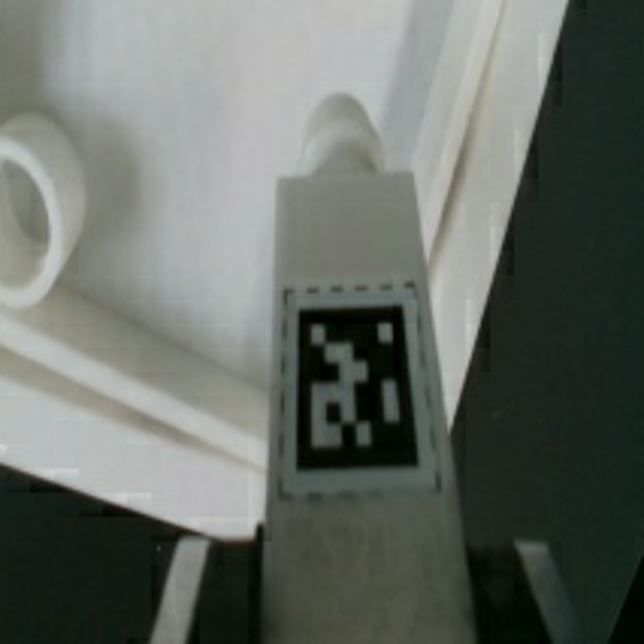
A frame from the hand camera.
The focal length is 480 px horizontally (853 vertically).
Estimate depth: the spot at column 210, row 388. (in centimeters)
19.4
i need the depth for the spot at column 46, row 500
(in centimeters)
21.2
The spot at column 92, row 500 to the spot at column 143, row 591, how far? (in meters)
0.035
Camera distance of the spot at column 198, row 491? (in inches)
7.5
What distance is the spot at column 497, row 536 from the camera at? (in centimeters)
25.1
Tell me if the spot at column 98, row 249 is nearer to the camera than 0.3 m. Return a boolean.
True
